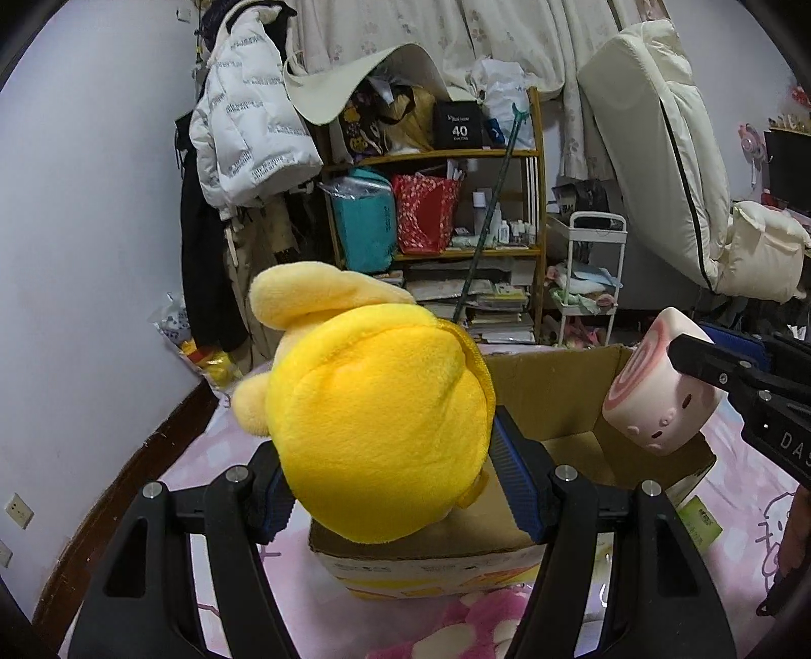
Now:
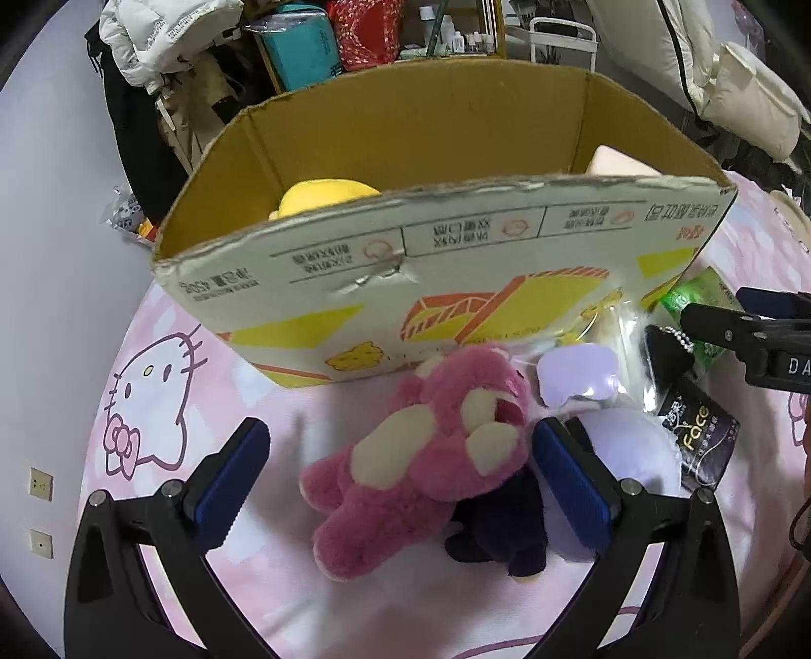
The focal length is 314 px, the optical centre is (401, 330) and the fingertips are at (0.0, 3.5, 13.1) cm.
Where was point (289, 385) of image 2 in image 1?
[363, 598]
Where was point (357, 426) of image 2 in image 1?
[416, 631]
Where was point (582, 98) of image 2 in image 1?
[612, 373]
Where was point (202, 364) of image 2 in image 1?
[275, 556]
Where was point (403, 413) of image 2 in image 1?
[452, 628]
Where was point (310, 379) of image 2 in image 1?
[382, 597]
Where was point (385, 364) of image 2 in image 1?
[441, 594]
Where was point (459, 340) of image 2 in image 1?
[495, 584]
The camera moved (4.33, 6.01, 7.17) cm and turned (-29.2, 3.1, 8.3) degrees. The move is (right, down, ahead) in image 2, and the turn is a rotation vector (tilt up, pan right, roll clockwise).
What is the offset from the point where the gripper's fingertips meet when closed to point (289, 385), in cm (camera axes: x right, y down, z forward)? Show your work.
Same point in image 1: (363, 598)
Lens distortion: too large to triangulate
Estimated depth: about 16.1 cm
Right of the camera: about -6.1 cm
Down from the camera: about 3.0 cm
Offset = (right, down, depth) - fingertips = (-6.1, 3.0, 16.1) - (0.0, 3.5, 13.1) = (-6.1, -0.5, 3.0) cm
Between the fingers? no
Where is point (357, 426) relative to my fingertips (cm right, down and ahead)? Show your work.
Same point in image 1: (416, 631)
Lens distortion: too large to triangulate
Estimated depth: about 15.7 cm
Right of the camera: about -2.3 cm
Down from the camera: about 5.0 cm
Offset = (right, down, depth) - fingertips = (-2.3, 5.0, 15.7) - (0.0, 3.5, 13.1) = (-2.3, 1.5, 2.6) cm
Between the fingers? no
